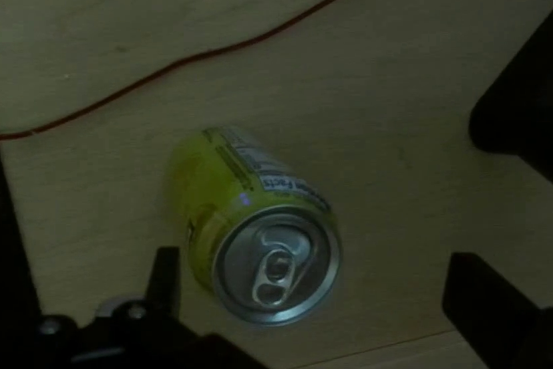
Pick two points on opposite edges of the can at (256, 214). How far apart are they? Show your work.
Physical size ≈ 5.9 cm
Edge pixels: (198, 283), (293, 172)
Apparent size = √((293 − 198)² + (283 − 172)²) = 146 px
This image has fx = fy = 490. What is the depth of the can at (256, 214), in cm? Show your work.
Distance = focal length × physical size ÷ apparent size = 490 × 5.9 ÷ 146 = 19.8 cm
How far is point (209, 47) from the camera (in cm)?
27.6
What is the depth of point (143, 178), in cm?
29.9
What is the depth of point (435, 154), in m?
0.33
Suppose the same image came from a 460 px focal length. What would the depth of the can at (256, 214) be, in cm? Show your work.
Distance = focal length × physical size ÷ apparent size = 460 × 5.9 ÷ 146 = 18.6 cm
